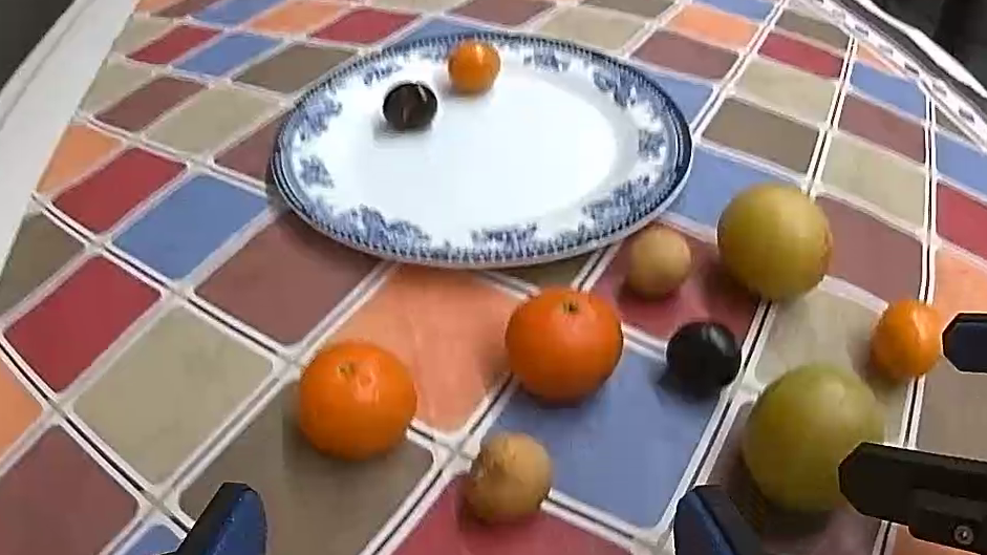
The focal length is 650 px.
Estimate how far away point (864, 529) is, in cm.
18.6
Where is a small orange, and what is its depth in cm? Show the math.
Position in the image: (358, 399)
Edges: (337, 457), (374, 345)
Size in the image = √((374 − 337)² + (457 − 345)²) = 118 px
Actual size ≈ 3.8 cm
Depth = focal length × actual size / size in the image = 650 × 3.8 / 118 = 20.9 cm
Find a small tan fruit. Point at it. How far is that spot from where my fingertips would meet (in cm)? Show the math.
Where the fingertips would meet: at (469, 492), depth ≈ 13.1 cm
Small tan fruit: at (509, 479), depth ≈ 18.6 cm
Ahead = object depth − fingertip depth = 18.6 − 13.1 = 5.5 cm
Right of the fingertips ≈ 1.2 cm
Down from the fingertips ≈ 1.1 cm
Distance = √(ahead² + right² + down²) = √(5.5² + 1.2² + 1.1²) = 5.7 cm
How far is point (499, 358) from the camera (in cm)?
24.1
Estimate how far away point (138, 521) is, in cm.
19.8
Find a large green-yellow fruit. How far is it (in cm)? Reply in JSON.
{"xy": [806, 423], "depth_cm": 17.4}
